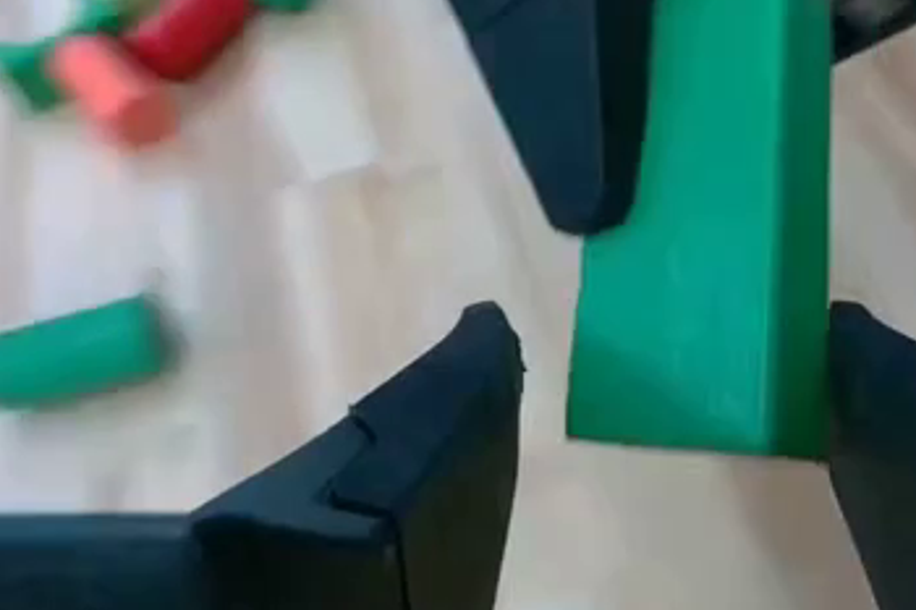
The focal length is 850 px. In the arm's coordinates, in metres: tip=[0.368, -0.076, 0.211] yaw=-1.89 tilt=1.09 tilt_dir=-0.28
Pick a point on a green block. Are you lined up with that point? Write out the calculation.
Green block: at (710, 208)
Going straight down, the gripper lands at: (665, 349)
Offset right in the image: about 0.007 m
Offset up in the image: about 0.009 m
Image right, in the arm's axes = (cos(yaw), sin(yaw)) = (cos(-1.89), sin(-1.89)) = (-0.314, -0.949)
Image up, in the arm's axes = (-sin(yaw), cos(yaw)) = (0.949, -0.314)
Move = offset right * image right + offset up * image up = 0.007 * (-0.314, -0.949) + 0.009 * (0.949, -0.314) = (0.006, -0.009) m
Target = tip + move = (0.368, -0.076) + (0.006, -0.009) = (0.374, -0.085) m
Distance to move = sqrt(0.006^2 + (-0.009)^2) = 0.011 m
Lined up (within 0.02 m)? 0.011 < 0.02, so yes
